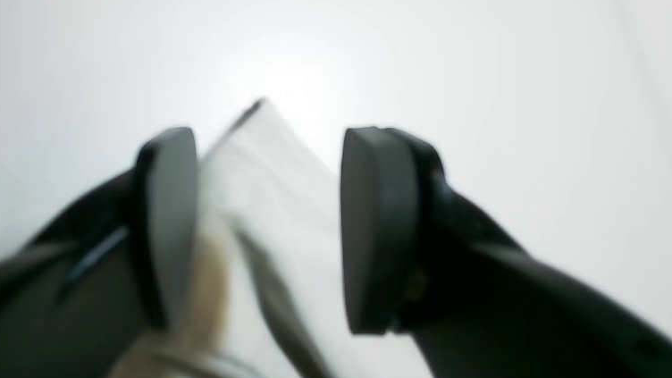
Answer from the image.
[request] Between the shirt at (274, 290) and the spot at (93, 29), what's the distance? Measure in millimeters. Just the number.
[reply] 125
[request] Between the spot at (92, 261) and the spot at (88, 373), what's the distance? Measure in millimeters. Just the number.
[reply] 18
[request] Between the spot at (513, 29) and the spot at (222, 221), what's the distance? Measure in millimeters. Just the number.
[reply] 204
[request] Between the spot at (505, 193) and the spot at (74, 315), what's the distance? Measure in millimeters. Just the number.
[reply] 230
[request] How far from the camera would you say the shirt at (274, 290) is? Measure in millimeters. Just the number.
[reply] 191
